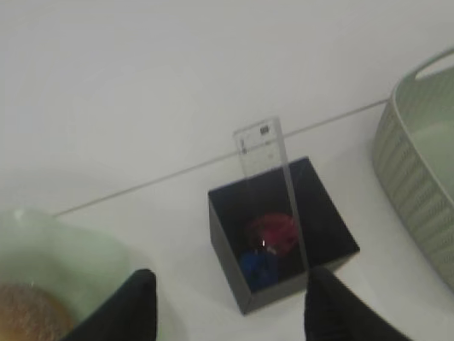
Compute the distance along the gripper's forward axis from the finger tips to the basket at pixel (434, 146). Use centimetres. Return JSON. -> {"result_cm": 28.9}
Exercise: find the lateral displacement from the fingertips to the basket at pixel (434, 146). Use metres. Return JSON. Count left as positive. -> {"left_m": -0.196}
